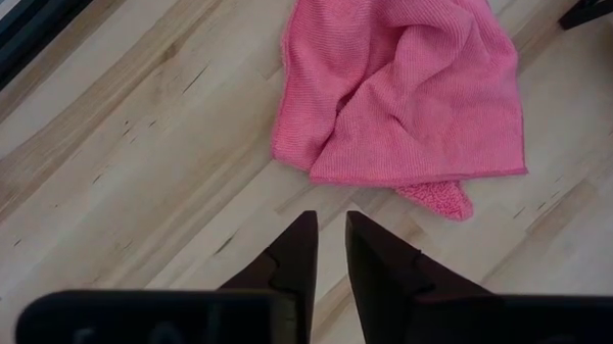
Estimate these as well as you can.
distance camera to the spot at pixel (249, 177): 271mm
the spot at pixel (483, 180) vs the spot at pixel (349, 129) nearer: The spot at pixel (349, 129)
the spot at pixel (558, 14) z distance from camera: 283mm
